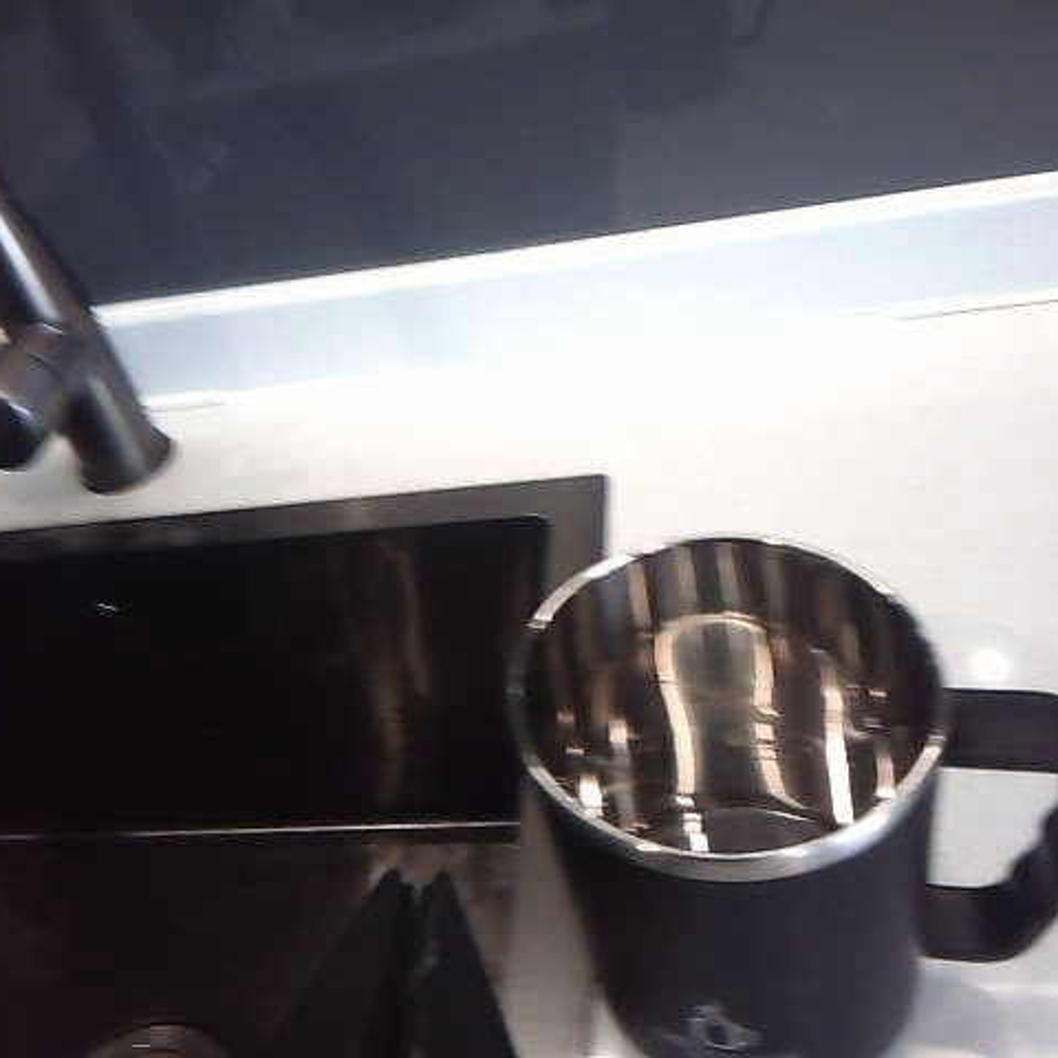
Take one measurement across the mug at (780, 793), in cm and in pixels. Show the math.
Real span ≈ 10.0 cm
Opposite edges: (565, 869), (1056, 696)
Span in the image = √((1056 - 565)² + (869 - 696)²) = 521 px
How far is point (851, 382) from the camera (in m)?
0.450
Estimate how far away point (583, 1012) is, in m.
0.259
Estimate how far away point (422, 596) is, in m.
0.440
